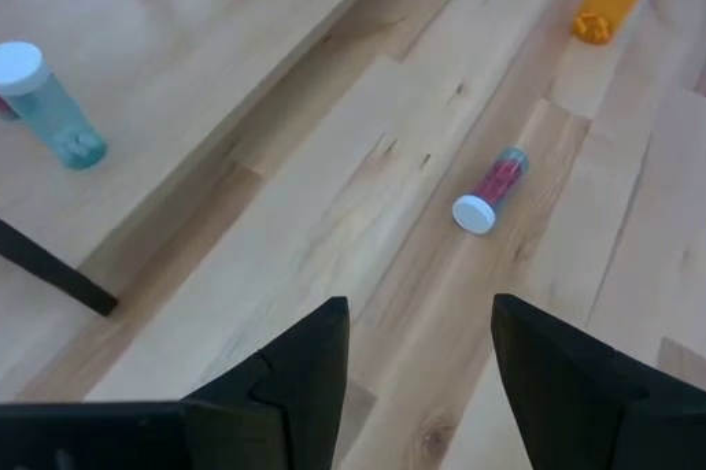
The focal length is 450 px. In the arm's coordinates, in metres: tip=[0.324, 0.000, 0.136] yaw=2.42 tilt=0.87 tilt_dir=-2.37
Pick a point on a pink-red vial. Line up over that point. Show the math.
Pink-red vial: pixel (477, 206)
Spot straight below the gripper: (372, 410)
Error right in the image ~ 0.060 m
Error up in the image ~ 0.114 m
Image right, in the arm's axes = (cos(yaw), sin(yaw)) = (cos(2.42), sin(2.42)) = (-0.751, 0.661)
Image up, in the arm's axes = (-sin(yaw), cos(yaw)) = (-0.661, -0.751)
Move = error right * image right + error up * image up = 0.060 * (-0.751, 0.661) + 0.114 * (-0.661, -0.751) = (-0.120, -0.046) m
Goal = tip + move = (0.324, 0.000) + (-0.120, -0.046) = (0.204, -0.046) m
Distance to move = sqrt((-0.120)**2 + (-0.046)**2) = 0.129 m
Lined up before the move (within 0.02 m)? 0.129 >= 0.02, so no
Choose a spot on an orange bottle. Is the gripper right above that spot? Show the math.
Orange bottle: pixel (602, 21)
Spot straight below the gripper: (372, 410)
Error right in the image ~ 0.188 m
Error up in the image ~ 0.310 m
Image right, in the arm's axes = (cos(yaw), sin(yaw)) = (cos(2.42), sin(2.42)) = (-0.751, 0.661)
Image up, in the arm's axes = (-sin(yaw), cos(yaw)) = (-0.661, -0.751)
Move = error right * image right + error up * image up = 0.188 * (-0.751, 0.661) + 0.310 * (-0.661, -0.751) = (-0.346, -0.109) m
Goal = tip + move = (0.324, 0.000) + (-0.346, -0.109) = (-0.022, -0.109) m
Distance to move = sqrt((-0.346)**2 + (-0.109)**2) = 0.363 m
Lined up (within 0.02 m)? 0.363 >= 0.02, so no
